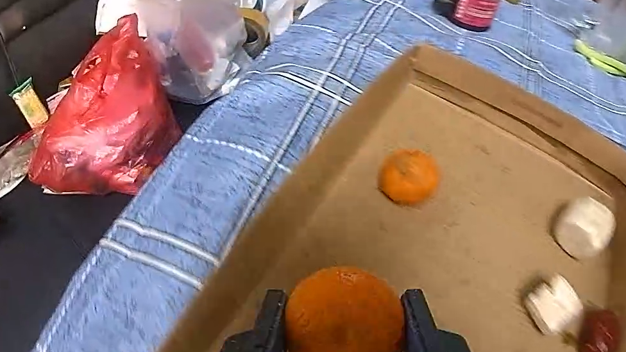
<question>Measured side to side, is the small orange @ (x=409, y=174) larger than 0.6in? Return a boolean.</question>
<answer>true</answer>
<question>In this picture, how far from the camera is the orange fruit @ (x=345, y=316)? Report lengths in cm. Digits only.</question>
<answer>9.7</answer>
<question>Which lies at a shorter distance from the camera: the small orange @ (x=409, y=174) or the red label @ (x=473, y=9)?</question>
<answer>small orange</answer>
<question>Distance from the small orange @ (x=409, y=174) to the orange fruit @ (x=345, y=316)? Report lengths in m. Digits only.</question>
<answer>0.125</answer>
